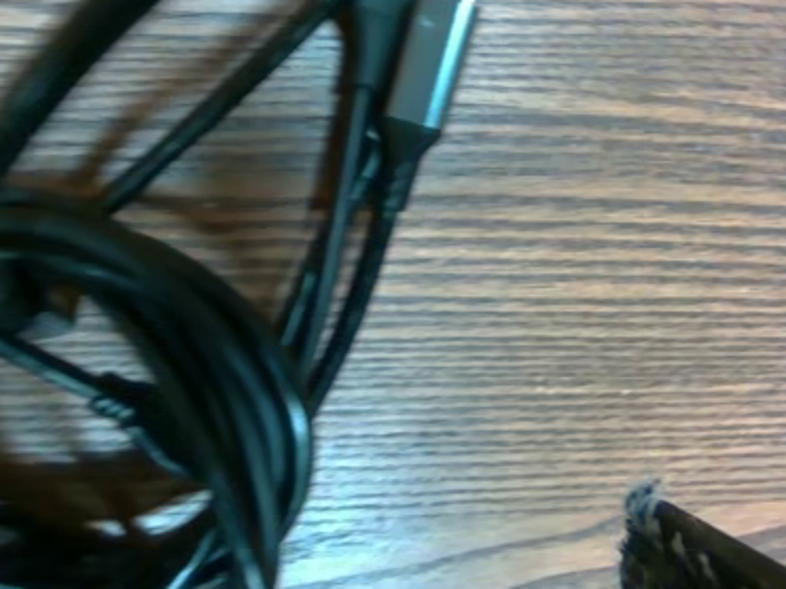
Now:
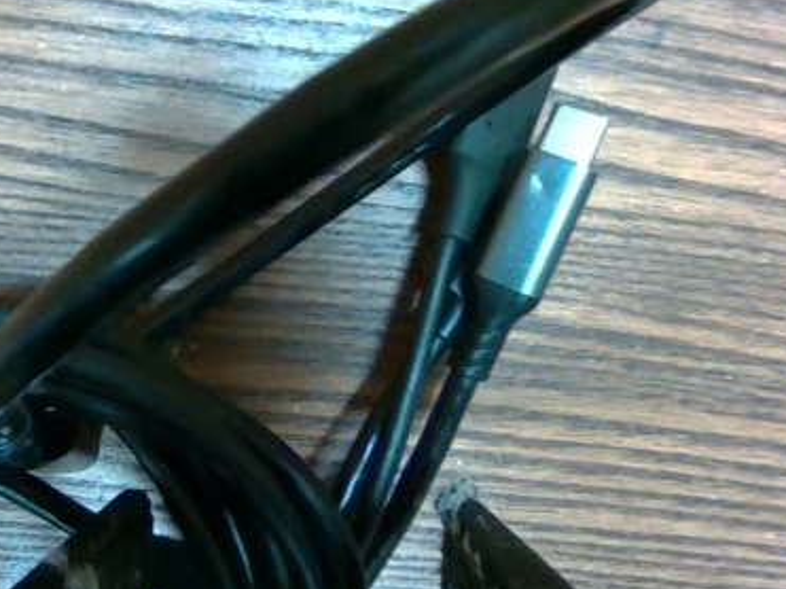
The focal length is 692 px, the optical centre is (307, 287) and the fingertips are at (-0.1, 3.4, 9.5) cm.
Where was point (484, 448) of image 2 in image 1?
[483, 234]
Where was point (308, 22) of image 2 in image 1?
out of view
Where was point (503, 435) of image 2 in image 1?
[499, 221]
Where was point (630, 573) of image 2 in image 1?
[622, 335]
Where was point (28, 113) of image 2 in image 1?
out of view
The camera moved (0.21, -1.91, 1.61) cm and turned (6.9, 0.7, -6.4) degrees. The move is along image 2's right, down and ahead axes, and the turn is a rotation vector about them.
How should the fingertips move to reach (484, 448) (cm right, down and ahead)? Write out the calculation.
Match in image 1: (483, 234)
Lens distortion: small
With the camera's turn undone = (483, 234) rotated by (-6.9, -0.7, 6.4) degrees = (474, 337)
Parallax in y = 337 - 448 = -111 px
Pixels from centre = 337 - 287 = 50 px
Depth = (focal length * move down - pixels from centre * move ahead) / parallax = (692 * (-1.91) - 50 * 1.61) / (-111) = (-1321.72 - 80.5) / (-111) = -1402.22 / (-111) = 12.6 cm
Right of the camera = (x - centre x) * depth / focal length = (484 - 307) * 12.6 / 692 = 3.2 cm
Down from the camera = (y - centre y) * depth / focal length = (448 - 287) * 12.6 / 692 = 2.9 cm
From the fingertips = (right, down, depth) - fingertips = (3.2, 2.9, 12.6) - (-0.1, 3.4, 9.5) = (3.3, -0.5, 3.1) cm
Would closing now pinch that exact spot? no
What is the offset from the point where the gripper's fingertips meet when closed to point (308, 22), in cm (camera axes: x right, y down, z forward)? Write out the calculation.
Match in image 1: out of view, so can't triangulate
Depth by eye ~ 11.3 cm
Right of the camera = (x - centre x) * depth / focal length = (308 - 307) * 11.3 / 692 = 0.0 cm
Down from the camera = (y - centre y) * depth / focal length = (22 - 287) * 11.3 / 692 = -4.3 cm
From the fingertips = (right, down, depth) - fingertips = (0.0, -4.3, 11.3) - (-0.1, 3.4, 9.5) = (0.1, -7.7, 1.8) cm
Would closing now pinch that exact spot? no
